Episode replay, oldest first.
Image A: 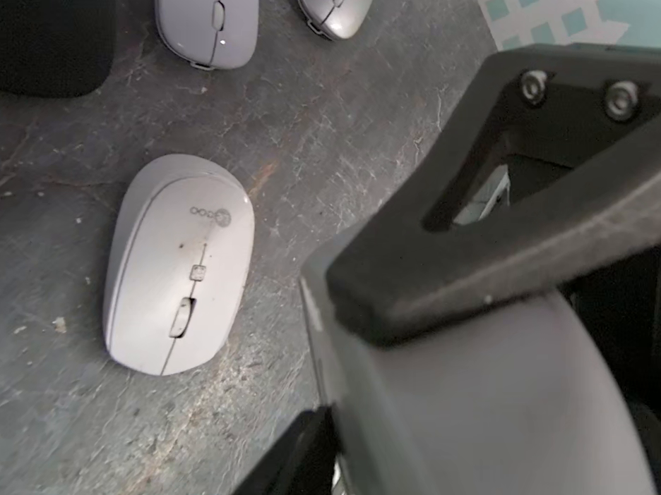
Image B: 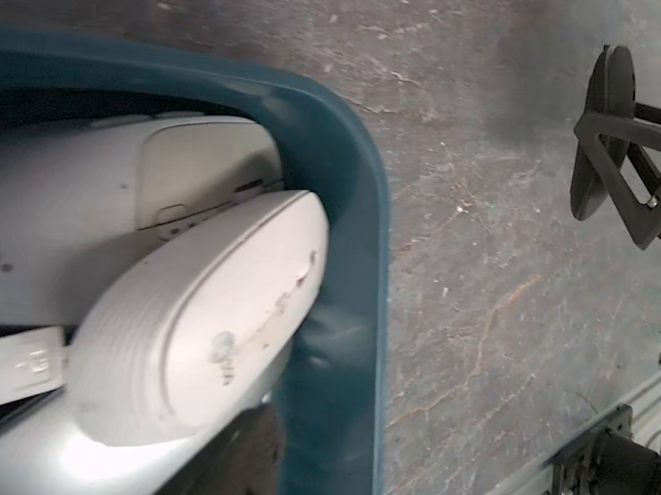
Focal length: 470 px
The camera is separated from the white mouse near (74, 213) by 17 cm.
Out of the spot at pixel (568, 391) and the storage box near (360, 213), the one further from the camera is the spot at pixel (568, 391).
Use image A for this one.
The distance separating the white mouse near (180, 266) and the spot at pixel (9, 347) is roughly 6 cm.
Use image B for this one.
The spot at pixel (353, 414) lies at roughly 22 cm from the camera.
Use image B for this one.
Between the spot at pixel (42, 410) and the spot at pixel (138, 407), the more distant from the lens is the spot at pixel (42, 410).
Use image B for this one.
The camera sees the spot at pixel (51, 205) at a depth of 17 cm.
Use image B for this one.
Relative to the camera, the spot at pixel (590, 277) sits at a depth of 47 cm.
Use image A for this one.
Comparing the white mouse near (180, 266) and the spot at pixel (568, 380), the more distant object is the white mouse near (180, 266).
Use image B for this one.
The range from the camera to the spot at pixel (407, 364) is 32 cm.
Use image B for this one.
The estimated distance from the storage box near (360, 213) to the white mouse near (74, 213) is 9 cm.
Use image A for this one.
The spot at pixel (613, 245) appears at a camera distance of 6 cm.
